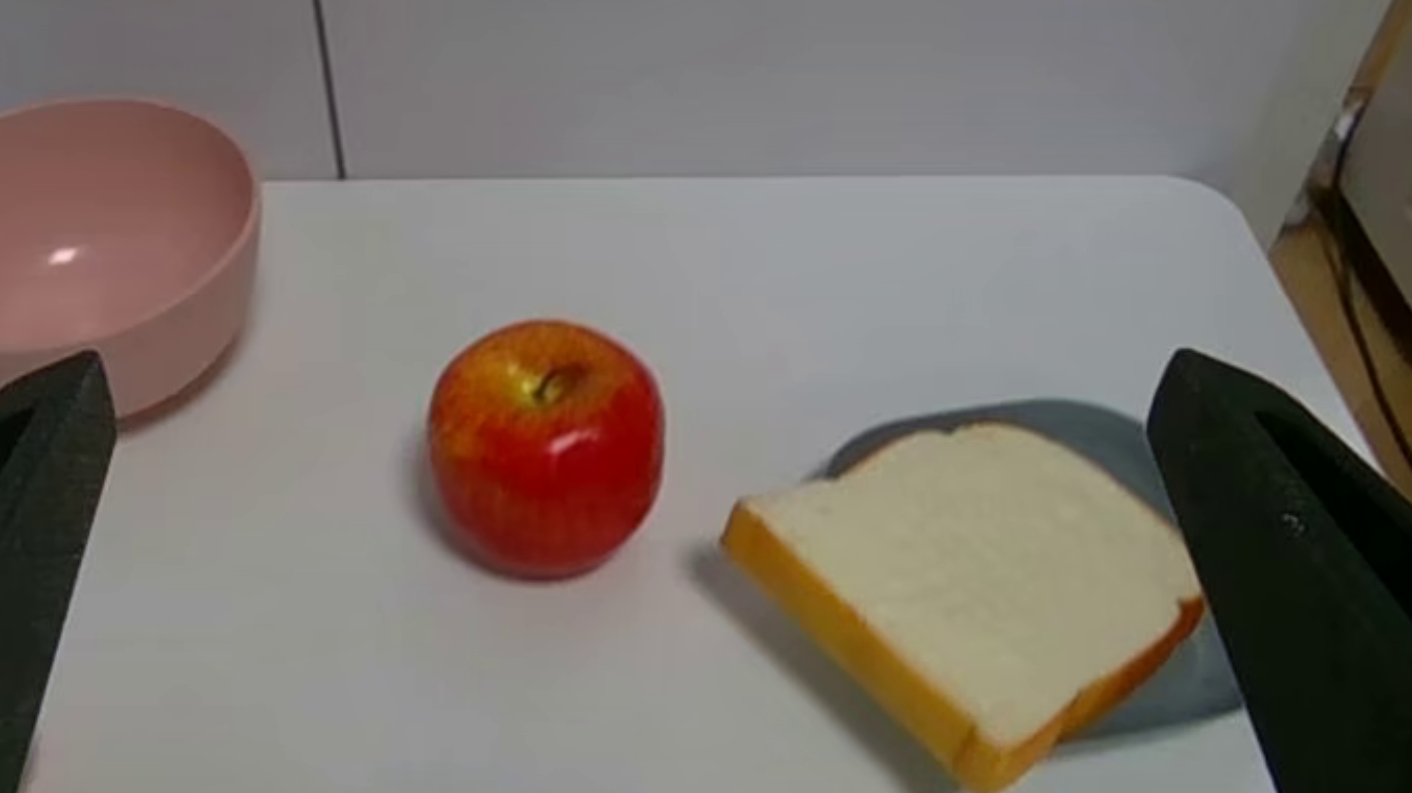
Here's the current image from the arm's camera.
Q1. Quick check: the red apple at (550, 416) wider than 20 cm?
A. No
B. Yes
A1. A

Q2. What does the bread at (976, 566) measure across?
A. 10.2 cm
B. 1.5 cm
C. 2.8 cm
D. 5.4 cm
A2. A

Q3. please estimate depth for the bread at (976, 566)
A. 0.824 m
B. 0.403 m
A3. B

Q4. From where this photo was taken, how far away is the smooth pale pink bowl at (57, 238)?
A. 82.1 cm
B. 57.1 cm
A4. B

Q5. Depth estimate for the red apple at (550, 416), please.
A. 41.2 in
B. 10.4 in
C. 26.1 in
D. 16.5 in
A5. D

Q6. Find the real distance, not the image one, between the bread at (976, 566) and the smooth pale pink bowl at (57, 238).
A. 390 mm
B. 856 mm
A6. A

